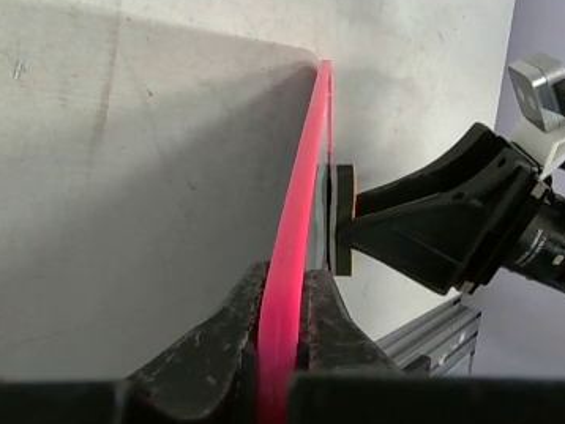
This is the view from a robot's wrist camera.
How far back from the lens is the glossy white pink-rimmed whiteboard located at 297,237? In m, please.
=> about 0.130 meters
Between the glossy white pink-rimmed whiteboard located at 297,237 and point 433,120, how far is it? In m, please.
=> about 0.489 meters
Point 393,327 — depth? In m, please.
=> about 0.611 meters
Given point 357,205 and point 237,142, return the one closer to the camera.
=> point 237,142
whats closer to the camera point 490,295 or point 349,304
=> point 349,304
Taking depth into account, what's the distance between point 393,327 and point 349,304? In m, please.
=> about 0.118 meters
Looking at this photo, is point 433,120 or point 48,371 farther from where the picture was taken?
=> point 433,120
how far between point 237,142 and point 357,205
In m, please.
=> about 0.110 meters
